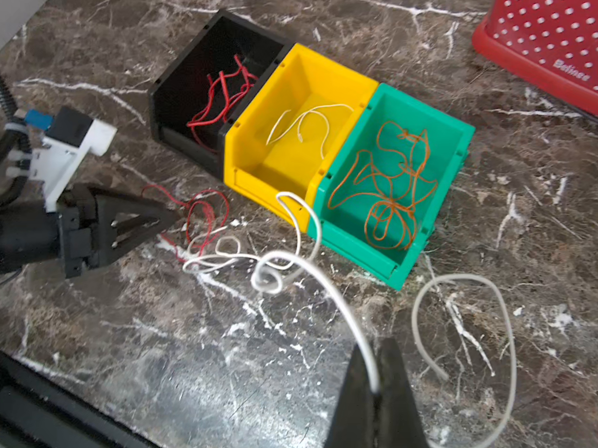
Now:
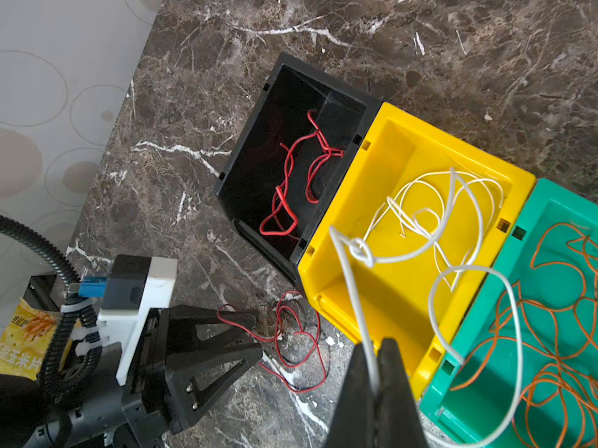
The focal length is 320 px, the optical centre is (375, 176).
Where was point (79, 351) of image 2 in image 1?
[9, 173]
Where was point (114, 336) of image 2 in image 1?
[42, 172]
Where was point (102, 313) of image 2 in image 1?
[45, 139]
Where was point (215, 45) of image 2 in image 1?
[138, 11]
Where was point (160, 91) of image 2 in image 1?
[64, 38]
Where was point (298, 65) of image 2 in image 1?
[234, 17]
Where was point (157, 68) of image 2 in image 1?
[63, 19]
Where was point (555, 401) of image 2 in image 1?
[390, 227]
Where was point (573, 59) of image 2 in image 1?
[403, 54]
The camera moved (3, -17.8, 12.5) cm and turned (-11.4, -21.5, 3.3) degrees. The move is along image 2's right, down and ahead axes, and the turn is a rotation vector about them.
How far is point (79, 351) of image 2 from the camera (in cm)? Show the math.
Match in image 1: (9, 173)
Lens distortion: small, but non-square pixels can throw off triangulation
Depth ≈ 24.7 cm
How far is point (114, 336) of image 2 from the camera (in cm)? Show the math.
Match in image 1: (42, 172)
Lens distortion: small, but non-square pixels can throw off triangulation
Depth ≈ 25.0 cm
